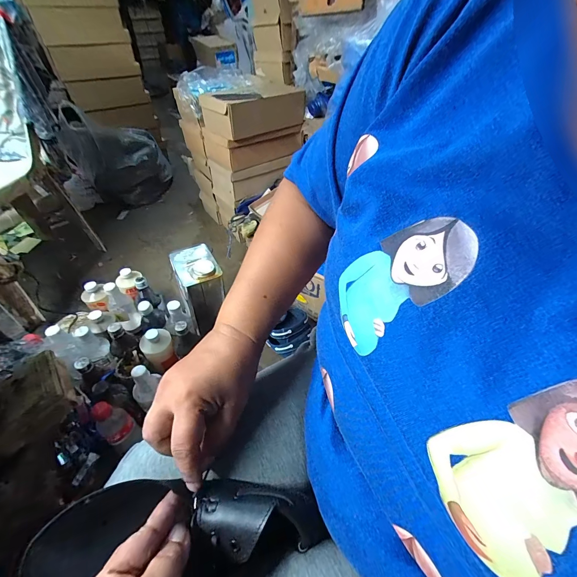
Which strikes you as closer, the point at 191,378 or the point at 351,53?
the point at 191,378

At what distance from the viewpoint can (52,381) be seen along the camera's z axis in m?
0.418

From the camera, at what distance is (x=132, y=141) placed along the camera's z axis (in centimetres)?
135.5

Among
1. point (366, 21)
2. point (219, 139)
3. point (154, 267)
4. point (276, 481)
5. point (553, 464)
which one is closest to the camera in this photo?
point (553, 464)

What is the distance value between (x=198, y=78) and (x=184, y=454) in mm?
1234

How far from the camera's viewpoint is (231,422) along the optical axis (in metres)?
0.261

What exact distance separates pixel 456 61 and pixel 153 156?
1.562 meters

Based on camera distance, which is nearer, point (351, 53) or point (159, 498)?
point (159, 498)

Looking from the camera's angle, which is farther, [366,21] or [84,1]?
[84,1]

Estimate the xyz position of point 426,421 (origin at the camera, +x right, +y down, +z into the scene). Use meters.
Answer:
(0.063, 0.061, 0.136)

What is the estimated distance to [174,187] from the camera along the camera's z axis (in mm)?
1521

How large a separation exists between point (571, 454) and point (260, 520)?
21.2cm

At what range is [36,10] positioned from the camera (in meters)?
1.127

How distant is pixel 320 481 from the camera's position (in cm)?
24.0

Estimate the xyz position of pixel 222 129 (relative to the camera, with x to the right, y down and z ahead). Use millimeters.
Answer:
(-198, -481, 895)

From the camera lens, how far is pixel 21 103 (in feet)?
2.397

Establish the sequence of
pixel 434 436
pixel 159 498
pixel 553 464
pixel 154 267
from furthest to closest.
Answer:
pixel 154 267, pixel 159 498, pixel 434 436, pixel 553 464

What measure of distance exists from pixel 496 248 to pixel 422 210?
41mm

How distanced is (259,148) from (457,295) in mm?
1009

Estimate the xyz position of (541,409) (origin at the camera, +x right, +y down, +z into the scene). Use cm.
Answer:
(9.4, 4.5, 11.0)

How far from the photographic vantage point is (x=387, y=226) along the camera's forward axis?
167mm

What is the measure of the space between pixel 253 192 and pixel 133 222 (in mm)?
577

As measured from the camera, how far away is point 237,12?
1.765 meters
